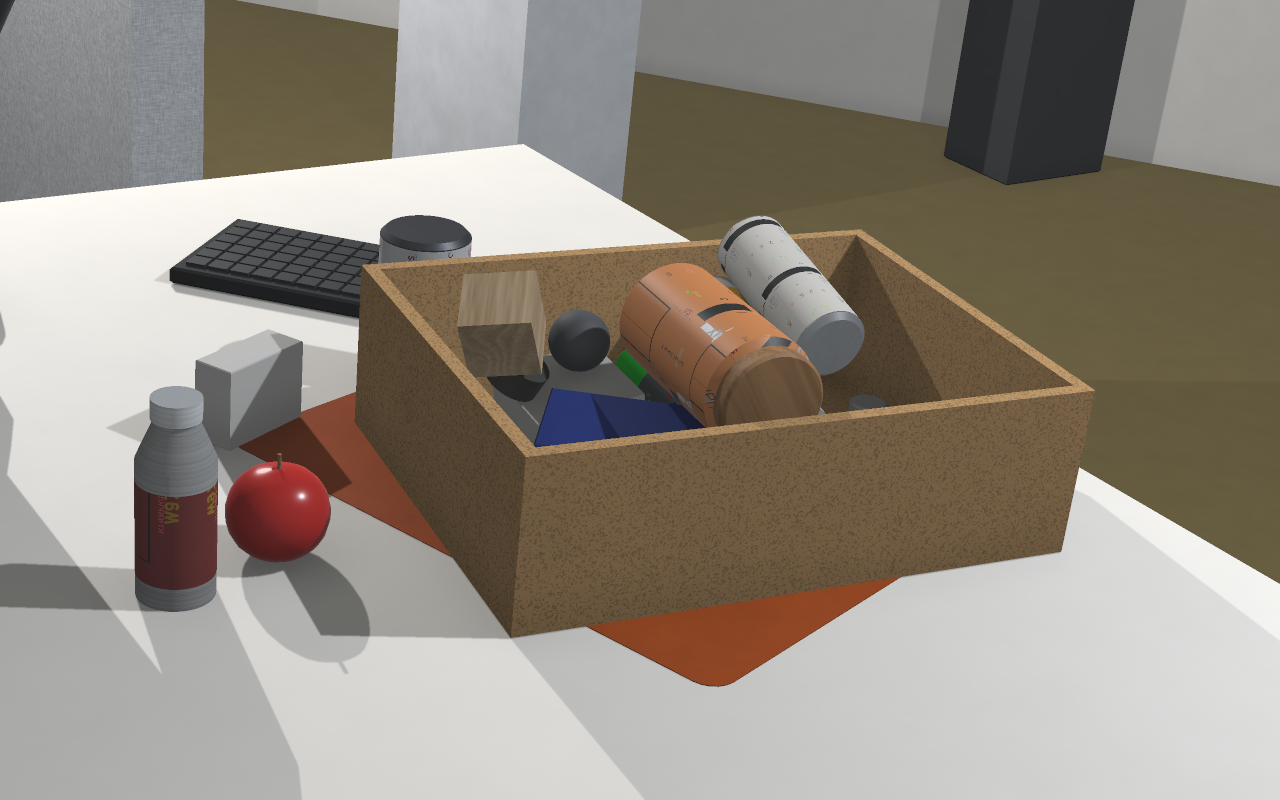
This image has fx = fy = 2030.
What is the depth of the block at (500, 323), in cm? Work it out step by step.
True span ~ 6.8 cm
Endpoints: (498, 272), (504, 375)
Span in pixels = sqrt((504 - 498)**2 + (375 - 272)**2) = 103 px
Distance from the camera = focal length * true span / span in pixels = 2030 * 6.8 / 103 = 134.0 cm
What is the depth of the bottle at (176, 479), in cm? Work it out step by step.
True span ~ 13.5 cm
Endpoints: (176, 386), (176, 611)
Span in pixels = 611 - 386 = 225 px
Distance from the camera = focal length * true span / span in pixels = 2030 * 13.5 / 225 = 121.8 cm
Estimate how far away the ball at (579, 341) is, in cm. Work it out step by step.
True span ~ 4.2 cm
Endpoints: (579, 310), (579, 371)
Span in pixels = 371 - 310 = 61 px
Distance from the camera = focal length * true span / span in pixels = 2030 * 4.2 / 61 = 139.8 cm
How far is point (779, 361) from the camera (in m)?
1.25
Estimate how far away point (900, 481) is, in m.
1.28
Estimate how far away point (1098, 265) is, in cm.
394.4
